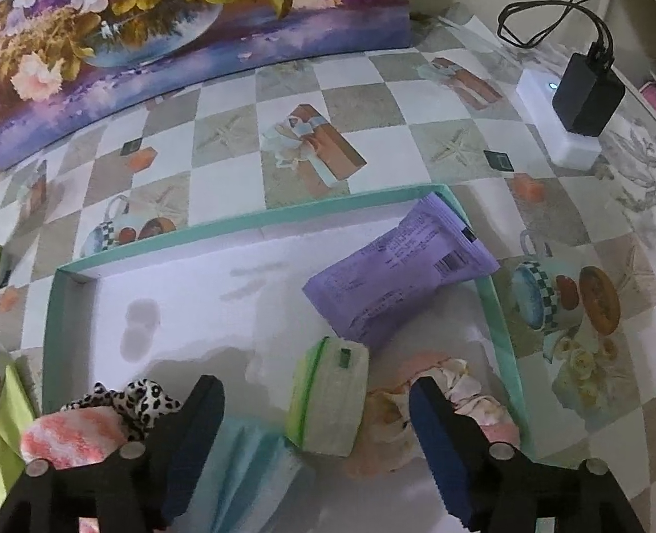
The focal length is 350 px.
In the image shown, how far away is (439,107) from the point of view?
11.19 inches

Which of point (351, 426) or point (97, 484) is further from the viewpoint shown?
point (351, 426)

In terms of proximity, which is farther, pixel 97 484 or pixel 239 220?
pixel 239 220

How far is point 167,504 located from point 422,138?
285 mm

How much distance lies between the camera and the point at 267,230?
0.745 feet

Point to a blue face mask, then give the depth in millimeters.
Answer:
[238,491], 148 millimeters

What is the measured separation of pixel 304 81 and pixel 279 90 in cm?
2.8

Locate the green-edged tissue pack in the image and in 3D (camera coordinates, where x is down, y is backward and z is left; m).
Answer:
(327, 402), at (0.052, -0.127, 0.000)

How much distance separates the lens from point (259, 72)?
13.22 inches

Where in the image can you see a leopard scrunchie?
[135, 399]

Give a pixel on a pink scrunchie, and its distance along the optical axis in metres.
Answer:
(478, 408), 0.152 metres

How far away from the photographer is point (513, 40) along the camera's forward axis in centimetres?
34.1

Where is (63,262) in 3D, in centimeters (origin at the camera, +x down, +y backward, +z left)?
(-0.8, -25.0, 23.8)

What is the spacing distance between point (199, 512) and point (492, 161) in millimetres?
315

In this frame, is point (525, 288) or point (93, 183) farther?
point (93, 183)

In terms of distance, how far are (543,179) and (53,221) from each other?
46.2cm

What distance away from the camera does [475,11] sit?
351 millimetres

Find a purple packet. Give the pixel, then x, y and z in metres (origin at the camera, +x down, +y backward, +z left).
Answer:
(404, 268), at (0.001, -0.192, -0.042)

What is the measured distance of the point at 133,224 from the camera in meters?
0.257

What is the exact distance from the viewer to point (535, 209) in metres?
0.236

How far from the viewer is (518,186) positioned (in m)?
0.245

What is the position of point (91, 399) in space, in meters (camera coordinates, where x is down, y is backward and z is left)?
(0.073, -0.154, 0.133)
